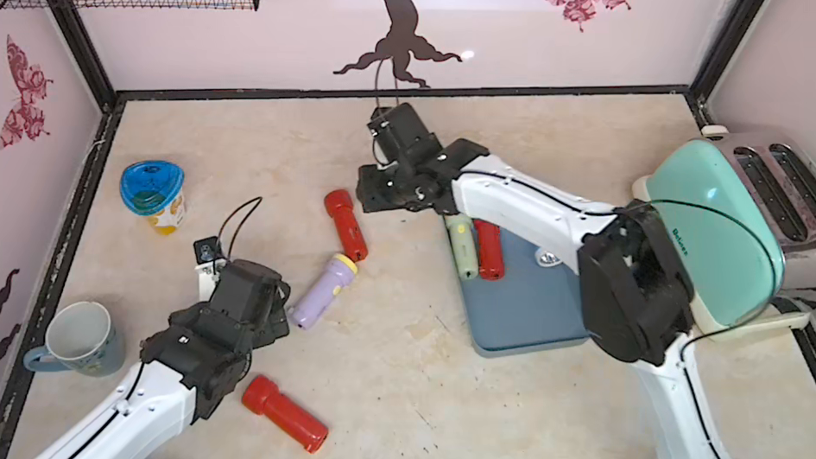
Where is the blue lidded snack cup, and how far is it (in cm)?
(151, 188), 96.1 cm
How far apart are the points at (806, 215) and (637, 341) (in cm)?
44.3
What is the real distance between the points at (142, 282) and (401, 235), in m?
0.42
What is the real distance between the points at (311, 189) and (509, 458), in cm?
51.9
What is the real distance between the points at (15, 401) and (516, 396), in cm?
72.2
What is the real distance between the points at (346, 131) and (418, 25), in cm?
24.2
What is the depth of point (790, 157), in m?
0.91
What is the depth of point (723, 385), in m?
0.88
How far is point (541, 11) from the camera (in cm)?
116.1
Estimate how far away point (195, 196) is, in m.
1.08
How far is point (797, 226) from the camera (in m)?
0.83
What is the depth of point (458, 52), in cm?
122.4
